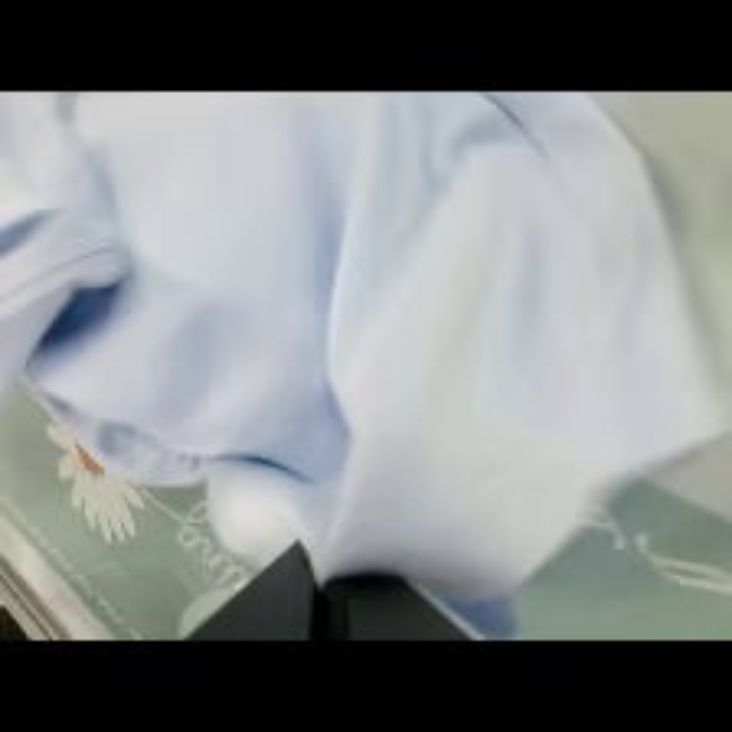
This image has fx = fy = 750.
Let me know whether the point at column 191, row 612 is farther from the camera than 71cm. Nope
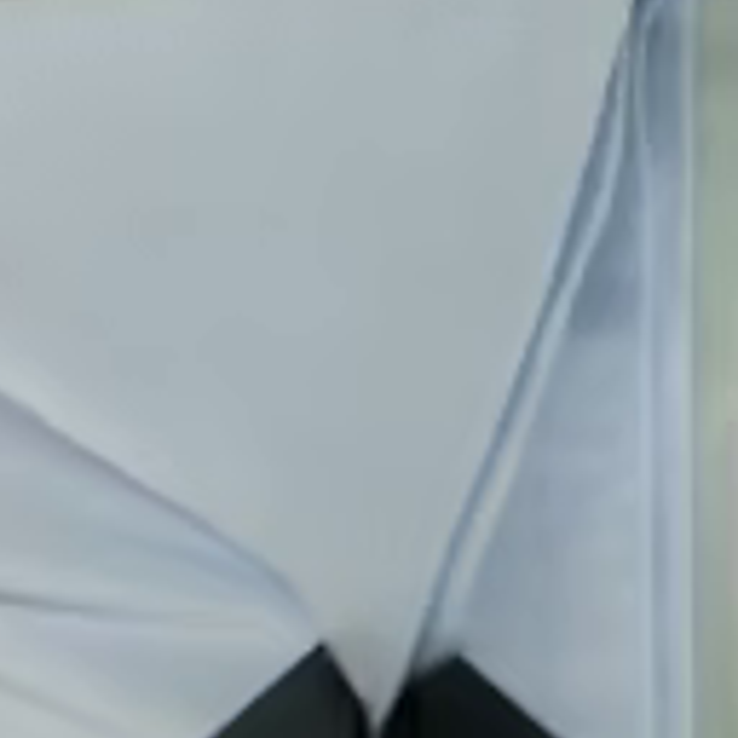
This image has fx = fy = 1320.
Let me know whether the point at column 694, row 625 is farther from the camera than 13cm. Yep
